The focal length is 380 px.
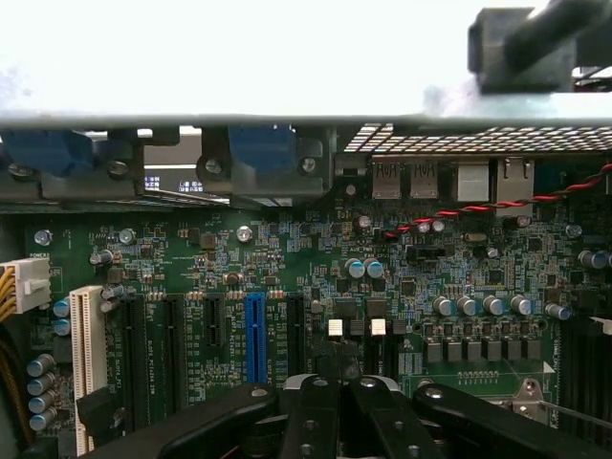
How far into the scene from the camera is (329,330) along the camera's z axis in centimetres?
17.6

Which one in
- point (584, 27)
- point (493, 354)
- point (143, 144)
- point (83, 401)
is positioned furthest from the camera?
point (493, 354)

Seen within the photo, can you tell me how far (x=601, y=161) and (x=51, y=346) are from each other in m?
0.290

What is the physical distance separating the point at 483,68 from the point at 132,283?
189 millimetres

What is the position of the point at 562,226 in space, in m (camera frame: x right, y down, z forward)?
(0.136, -0.004, 0.196)

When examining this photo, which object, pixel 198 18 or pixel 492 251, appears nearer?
pixel 198 18

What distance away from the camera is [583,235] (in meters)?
0.197

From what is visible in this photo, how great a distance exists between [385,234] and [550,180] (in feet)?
0.299

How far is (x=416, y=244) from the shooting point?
191 mm

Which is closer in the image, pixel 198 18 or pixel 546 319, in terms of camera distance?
pixel 198 18

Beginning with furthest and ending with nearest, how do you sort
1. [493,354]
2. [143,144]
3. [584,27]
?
[493,354] → [143,144] → [584,27]

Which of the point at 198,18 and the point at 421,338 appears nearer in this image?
the point at 198,18

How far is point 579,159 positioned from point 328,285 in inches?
5.24

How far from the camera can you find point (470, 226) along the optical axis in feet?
0.638

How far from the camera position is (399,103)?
4.2 centimetres

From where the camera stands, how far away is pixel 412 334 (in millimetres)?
196

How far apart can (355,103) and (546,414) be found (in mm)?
227

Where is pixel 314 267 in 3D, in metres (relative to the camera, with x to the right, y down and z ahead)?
(0.005, 0.017, 0.193)

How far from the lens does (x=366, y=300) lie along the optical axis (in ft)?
0.632

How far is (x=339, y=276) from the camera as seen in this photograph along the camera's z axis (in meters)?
0.194

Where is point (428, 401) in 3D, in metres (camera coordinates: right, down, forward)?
(0.031, 0.042, 0.095)

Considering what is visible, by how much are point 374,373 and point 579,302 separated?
113mm

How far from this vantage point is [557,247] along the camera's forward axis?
0.196 meters
